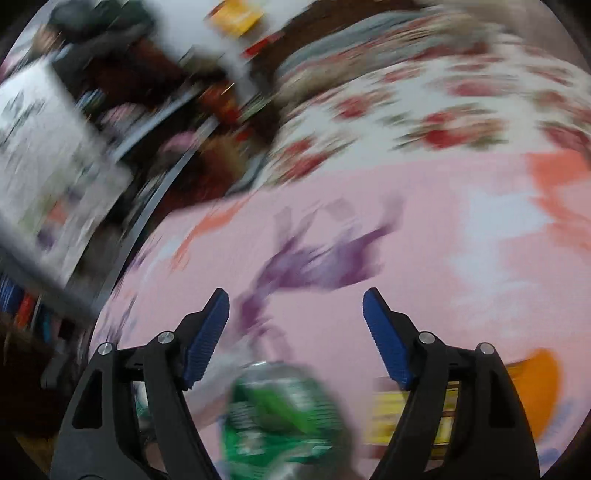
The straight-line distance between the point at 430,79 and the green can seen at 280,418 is 0.93 meters.
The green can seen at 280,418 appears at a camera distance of 0.10 meters.
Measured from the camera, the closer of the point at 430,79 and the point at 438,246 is the point at 438,246.
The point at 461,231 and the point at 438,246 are 0.03 meters apart.
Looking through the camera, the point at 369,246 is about 0.22 meters away.
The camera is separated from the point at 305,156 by 0.58 meters.
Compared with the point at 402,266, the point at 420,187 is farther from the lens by 0.05 meters.
